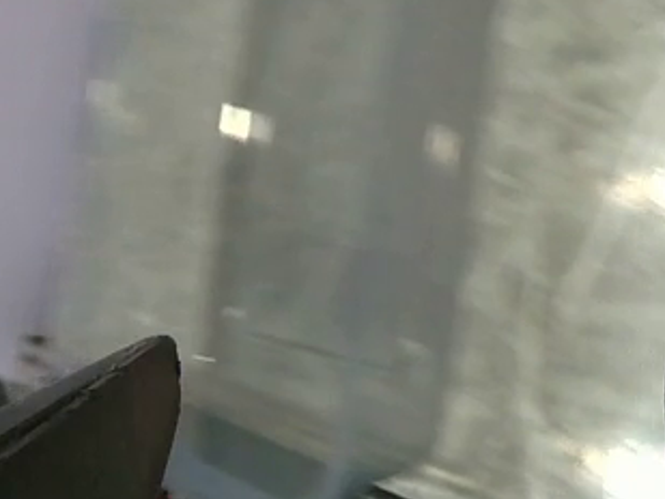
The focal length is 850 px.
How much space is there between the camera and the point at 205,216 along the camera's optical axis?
61.2 cm

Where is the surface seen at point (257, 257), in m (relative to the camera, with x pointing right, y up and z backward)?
(-0.046, -0.005, -0.551)

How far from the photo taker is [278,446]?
0.508 m

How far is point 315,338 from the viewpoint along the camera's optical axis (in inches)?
19.29

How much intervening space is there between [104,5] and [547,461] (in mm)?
644

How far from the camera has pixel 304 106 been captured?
527 mm

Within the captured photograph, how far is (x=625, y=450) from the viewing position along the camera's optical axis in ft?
1.038

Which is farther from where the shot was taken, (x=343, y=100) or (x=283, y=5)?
(x=283, y=5)

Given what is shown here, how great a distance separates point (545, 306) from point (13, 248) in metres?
0.646

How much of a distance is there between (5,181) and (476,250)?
60.2 cm

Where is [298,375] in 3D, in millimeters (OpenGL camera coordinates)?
(-19, -73, -500)

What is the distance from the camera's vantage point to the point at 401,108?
45.1 centimetres

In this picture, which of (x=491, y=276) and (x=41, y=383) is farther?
(x=41, y=383)

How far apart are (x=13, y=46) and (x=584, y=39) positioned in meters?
0.654

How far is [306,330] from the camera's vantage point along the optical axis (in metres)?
0.499

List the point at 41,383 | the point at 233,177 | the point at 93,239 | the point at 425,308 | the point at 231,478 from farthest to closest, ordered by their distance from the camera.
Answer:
1. the point at 41,383
2. the point at 93,239
3. the point at 233,177
4. the point at 231,478
5. the point at 425,308

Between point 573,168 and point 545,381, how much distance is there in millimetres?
92

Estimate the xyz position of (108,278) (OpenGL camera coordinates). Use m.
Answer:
(-0.185, -0.024, -0.739)

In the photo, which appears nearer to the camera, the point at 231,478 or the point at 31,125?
the point at 231,478

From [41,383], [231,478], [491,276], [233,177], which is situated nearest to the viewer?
[491,276]

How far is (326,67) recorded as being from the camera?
512mm

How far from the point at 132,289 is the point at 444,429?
368 mm

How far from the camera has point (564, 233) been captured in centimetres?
35.2
